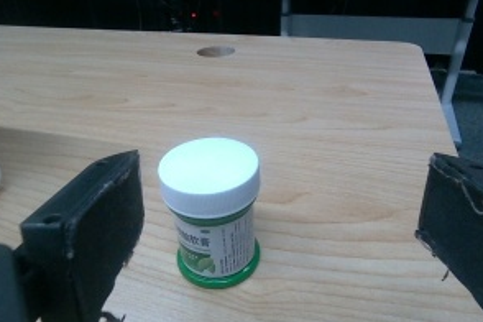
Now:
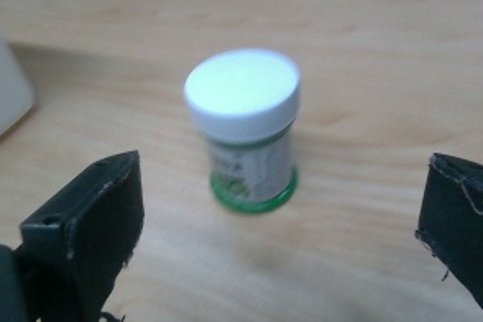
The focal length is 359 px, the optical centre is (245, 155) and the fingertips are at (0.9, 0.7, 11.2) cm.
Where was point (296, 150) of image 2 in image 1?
[257, 228]
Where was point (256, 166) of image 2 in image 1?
[222, 242]
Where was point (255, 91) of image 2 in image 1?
[222, 171]
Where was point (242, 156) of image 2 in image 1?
[208, 232]
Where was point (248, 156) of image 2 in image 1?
[214, 232]
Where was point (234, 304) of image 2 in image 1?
out of view
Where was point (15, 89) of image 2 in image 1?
out of view
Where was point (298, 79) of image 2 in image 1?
[258, 162]
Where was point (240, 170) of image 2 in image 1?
[206, 245]
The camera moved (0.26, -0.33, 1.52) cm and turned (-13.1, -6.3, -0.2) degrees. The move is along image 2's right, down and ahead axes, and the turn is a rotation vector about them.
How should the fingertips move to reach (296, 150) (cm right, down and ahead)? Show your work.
In image 1: (257, 228)
Lens distortion: small
Corrected for the turn = (257, 228) rotated by (13.1, 6.3, 0.2) degrees = (296, 145)
Disparity in y = 145 − 150 = -5 px, too small to triangulate
Depth ≈ 17.6 cm
Right of the camera = (x − centre x) × depth / focal length = (296 − 245) × 17.6 / 359 = 2.5 cm
Down from the camera = (y − centre y) × depth / focal length = (150 − 155) × 17.6 / 359 = -0.2 cm
From the fingertips = (right, down, depth) − fingertips = (2.5, -0.2, 17.6) − (0.9, 0.7, 11.2) = (1.6, -0.9, 6.4) cm
Is that point where the fingertips would close? no
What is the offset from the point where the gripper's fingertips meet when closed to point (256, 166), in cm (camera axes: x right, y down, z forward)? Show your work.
In image 1: (222, 242)
Lens distortion: small
Corrected for the turn = (222, 242) rotated by (13.1, 6.3, 0.2) degrees = (262, 158)
Disparity in y = 158 − 166 = -8 px, too small to triangulate
Depth ≈ 13.2 cm
Right of the camera = (x − centre x) × depth / focal length = (256 − 245) × 13.2 / 359 = 0.4 cm
Down from the camera = (y − centre y) × depth / focal length = (166 − 155) × 13.2 / 359 = 0.4 cm
From the fingertips = (right, down, depth) − fingertips = (0.4, 0.4, 13.2) − (0.9, 0.7, 11.2) = (-0.5, -0.3, 2.0) cm
Is that point where the fingertips would close? no
